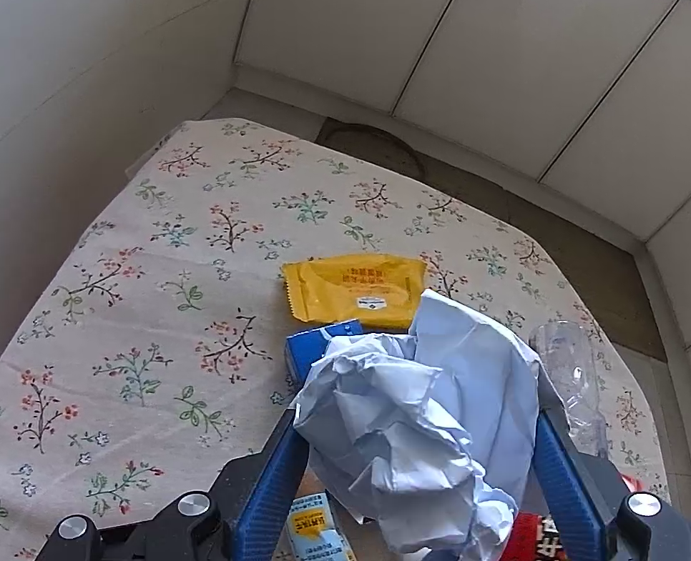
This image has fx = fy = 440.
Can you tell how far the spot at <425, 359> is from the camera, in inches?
About 4.3 inches.
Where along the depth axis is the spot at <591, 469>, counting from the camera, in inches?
About 2.9 inches.
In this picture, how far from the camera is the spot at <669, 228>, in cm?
About 96.3 centimetres.
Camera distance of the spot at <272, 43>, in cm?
About 87.5 centimetres.
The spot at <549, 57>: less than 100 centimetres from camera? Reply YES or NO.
YES.
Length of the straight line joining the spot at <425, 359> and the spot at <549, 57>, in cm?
About 91.3 centimetres.
